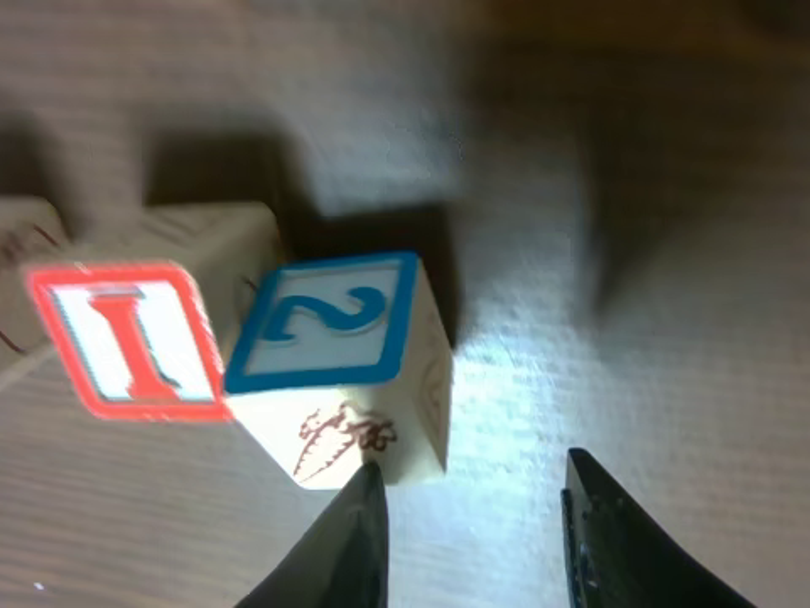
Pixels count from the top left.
As seen in this image, should the gripper go up or down to move away from the block near <140, 294>?

down

Which way do we move the block near <140, 294> to line it up with the gripper, right or left in the photo?

right

